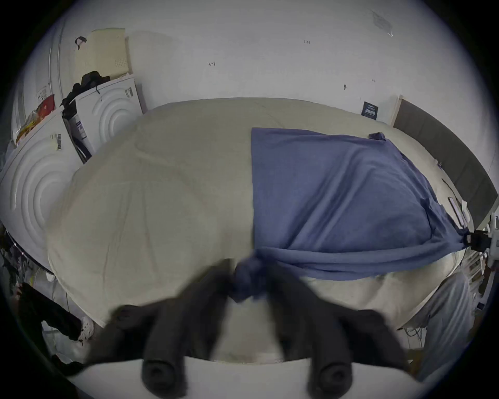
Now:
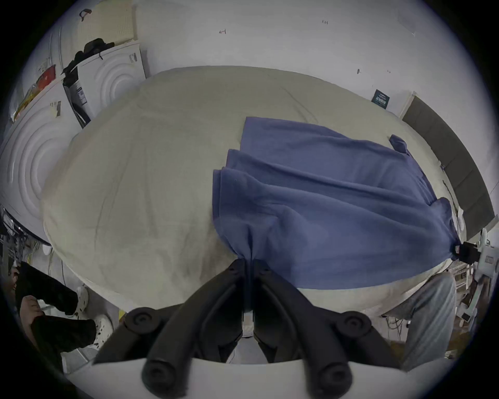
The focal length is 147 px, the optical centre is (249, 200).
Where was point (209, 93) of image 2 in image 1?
[203, 131]
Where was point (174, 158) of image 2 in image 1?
[174, 205]
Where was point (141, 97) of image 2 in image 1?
[138, 135]
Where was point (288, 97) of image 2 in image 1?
[280, 128]
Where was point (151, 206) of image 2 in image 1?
[156, 253]
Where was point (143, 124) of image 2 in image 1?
[142, 166]
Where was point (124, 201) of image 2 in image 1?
[130, 247]
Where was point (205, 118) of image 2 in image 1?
[201, 161]
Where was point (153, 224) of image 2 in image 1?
[160, 271]
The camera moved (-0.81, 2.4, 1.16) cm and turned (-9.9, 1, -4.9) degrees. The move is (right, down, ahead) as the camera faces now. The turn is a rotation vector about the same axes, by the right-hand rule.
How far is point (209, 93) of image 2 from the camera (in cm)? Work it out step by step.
Match in image 1: (203, 131)
Lens distortion: too large to triangulate
Estimated depth ≈ 33.4 cm
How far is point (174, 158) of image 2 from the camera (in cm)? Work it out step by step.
Match in image 1: (174, 205)
Lens distortion: too large to triangulate
Estimated depth ≈ 19.6 cm
